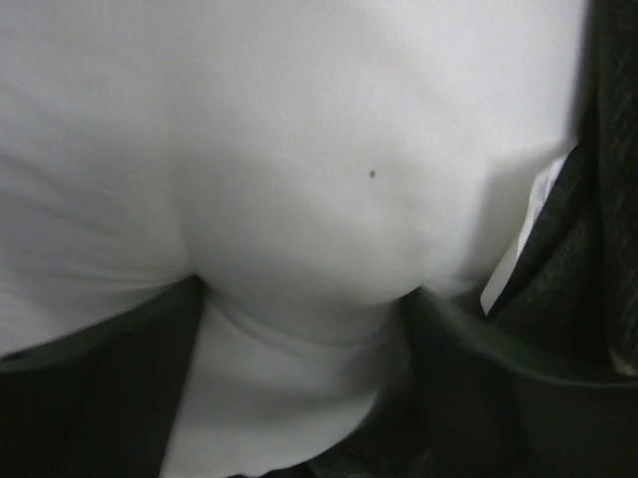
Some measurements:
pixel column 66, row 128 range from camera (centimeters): 11.5
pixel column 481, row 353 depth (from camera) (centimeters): 8.0
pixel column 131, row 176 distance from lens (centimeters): 12.1
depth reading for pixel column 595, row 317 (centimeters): 14.3
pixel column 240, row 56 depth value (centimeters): 11.8
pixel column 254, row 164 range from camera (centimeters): 13.3
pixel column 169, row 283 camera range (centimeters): 13.8
